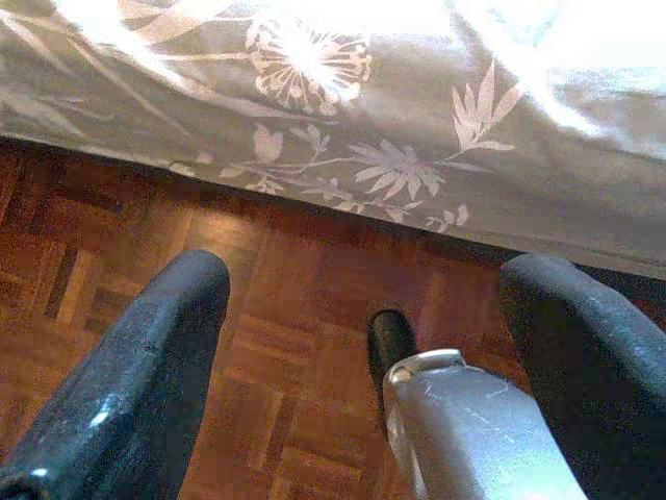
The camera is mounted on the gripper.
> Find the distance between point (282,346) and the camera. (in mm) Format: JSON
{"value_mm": 658}
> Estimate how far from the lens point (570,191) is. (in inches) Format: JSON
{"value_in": 9.9}
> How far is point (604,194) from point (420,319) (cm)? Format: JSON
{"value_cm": 42.5}
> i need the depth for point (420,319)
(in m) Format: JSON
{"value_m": 0.645}
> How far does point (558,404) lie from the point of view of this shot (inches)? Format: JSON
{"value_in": 3.3}
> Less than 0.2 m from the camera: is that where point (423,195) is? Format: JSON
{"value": false}
